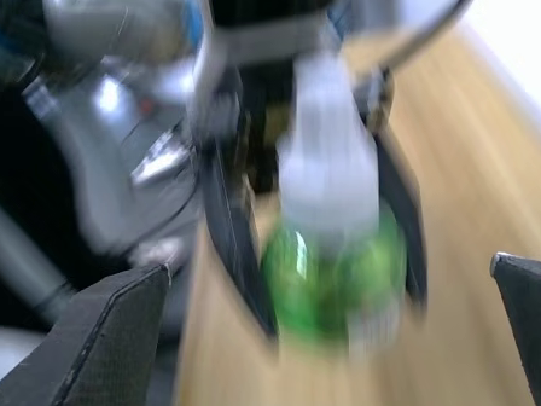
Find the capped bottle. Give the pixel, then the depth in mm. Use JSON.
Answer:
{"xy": [330, 265], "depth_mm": 128}

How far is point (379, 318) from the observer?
0.131 m

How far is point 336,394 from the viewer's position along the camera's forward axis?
24.9 cm

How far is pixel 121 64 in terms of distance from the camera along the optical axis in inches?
10.72

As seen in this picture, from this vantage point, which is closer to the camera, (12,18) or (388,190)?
(388,190)

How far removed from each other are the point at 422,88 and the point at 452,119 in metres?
0.063

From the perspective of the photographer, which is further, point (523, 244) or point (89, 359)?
point (523, 244)

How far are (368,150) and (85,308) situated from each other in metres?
0.091

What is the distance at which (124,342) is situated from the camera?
0.255ft

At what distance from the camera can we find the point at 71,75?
11.90 inches

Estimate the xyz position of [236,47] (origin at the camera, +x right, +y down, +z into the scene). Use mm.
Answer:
(-11, -51, 160)

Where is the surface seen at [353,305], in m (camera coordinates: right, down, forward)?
(0.023, 0.029, 0.129)

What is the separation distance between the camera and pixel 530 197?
0.331m

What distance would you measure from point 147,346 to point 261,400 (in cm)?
18.7

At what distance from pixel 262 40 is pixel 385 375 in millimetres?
186

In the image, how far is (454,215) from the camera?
33.2cm

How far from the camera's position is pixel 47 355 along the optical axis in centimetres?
6.6

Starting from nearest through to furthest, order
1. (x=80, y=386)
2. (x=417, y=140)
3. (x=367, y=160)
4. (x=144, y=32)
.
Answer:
(x=80, y=386)
(x=367, y=160)
(x=144, y=32)
(x=417, y=140)
